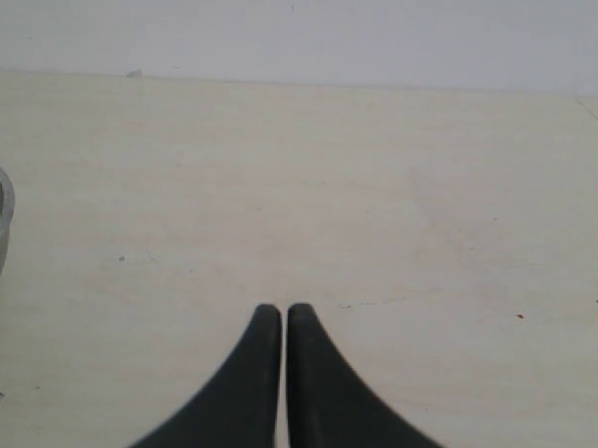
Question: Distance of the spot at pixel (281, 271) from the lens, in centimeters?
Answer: I'd estimate 35.4 cm.

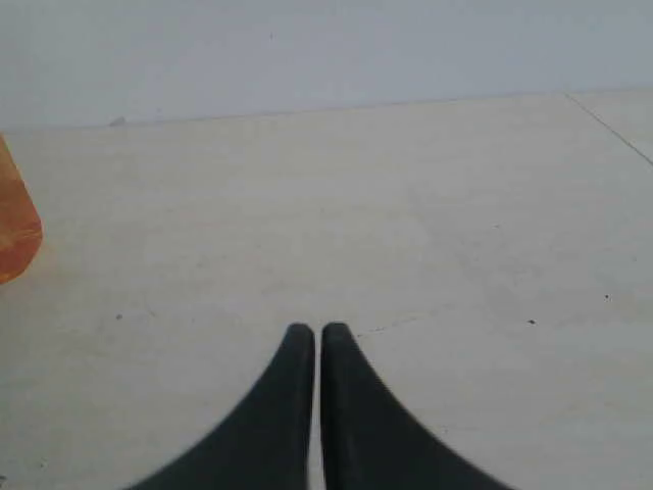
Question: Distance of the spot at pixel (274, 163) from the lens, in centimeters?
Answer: I'd estimate 54.1 cm.

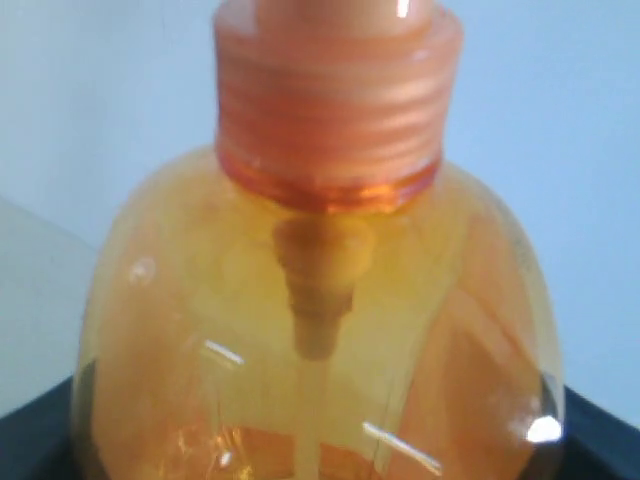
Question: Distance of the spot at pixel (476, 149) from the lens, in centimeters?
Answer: I'd estimate 42.5 cm.

